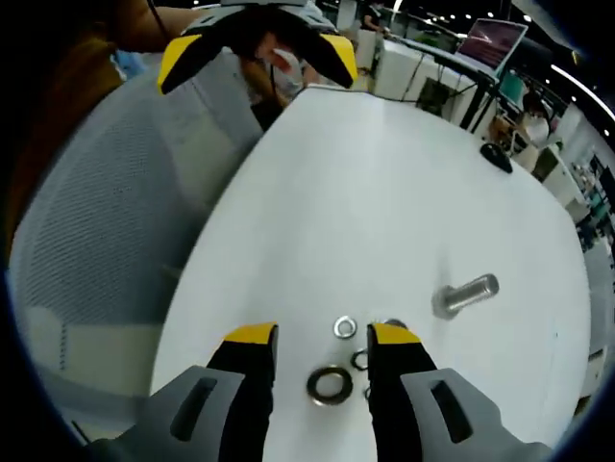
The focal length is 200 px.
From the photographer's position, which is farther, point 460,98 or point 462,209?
point 460,98

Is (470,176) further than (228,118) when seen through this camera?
Yes

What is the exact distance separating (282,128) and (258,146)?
0.054m

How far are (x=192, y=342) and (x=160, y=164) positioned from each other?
17.1 cm

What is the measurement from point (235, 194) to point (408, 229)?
18.8 centimetres

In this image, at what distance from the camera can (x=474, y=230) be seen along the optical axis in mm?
205

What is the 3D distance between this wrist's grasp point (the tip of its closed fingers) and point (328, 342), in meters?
0.028

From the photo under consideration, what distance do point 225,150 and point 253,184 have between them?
6.8 centimetres

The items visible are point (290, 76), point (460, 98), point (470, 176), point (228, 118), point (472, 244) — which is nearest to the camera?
point (472, 244)

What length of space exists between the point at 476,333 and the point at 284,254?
0.213 metres

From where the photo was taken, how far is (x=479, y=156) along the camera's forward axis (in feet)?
0.989

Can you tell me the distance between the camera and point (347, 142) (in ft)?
0.863

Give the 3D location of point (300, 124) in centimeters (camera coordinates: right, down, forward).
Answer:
(-2.2, -17.1, 28.1)

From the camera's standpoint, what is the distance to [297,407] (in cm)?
11.6

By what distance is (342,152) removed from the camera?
251mm

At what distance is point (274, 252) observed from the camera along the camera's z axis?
0.178 metres

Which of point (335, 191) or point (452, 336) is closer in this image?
point (452, 336)

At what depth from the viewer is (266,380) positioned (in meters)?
0.063

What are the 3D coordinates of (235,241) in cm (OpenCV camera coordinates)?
(-7.3, 0.5, 18.1)

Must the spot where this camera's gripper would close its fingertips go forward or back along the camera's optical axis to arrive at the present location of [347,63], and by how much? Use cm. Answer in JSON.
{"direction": "back", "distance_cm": 4.1}

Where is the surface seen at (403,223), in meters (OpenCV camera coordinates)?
(0.093, -0.013, 0.201)

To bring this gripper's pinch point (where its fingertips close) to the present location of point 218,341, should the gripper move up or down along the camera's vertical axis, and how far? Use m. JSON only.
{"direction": "down", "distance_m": 0.024}

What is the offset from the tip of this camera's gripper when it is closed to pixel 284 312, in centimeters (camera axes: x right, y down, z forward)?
(-2.7, -0.1, 2.8)

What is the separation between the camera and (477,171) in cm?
27.1

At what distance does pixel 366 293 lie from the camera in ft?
0.540

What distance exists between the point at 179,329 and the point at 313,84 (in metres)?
0.512

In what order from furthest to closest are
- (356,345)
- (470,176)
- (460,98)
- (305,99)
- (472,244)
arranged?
1. (460,98)
2. (305,99)
3. (470,176)
4. (472,244)
5. (356,345)
